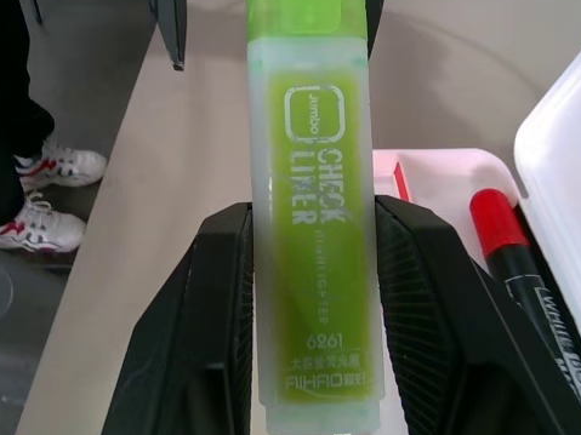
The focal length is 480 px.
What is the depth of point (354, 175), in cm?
9.1
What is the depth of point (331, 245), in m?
0.09
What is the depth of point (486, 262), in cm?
18.3
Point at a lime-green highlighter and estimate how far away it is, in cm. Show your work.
Position in the image: (309, 154)
Opposite edges: (252, 162), (372, 158)
Size in the image = √((372 - 252)² + (162 - 158)²) = 120 px
Actual size ≈ 2.3 cm
Distance = focal length · actual size / size in the image = 480 · 2.3 / 120 = 9.2 cm
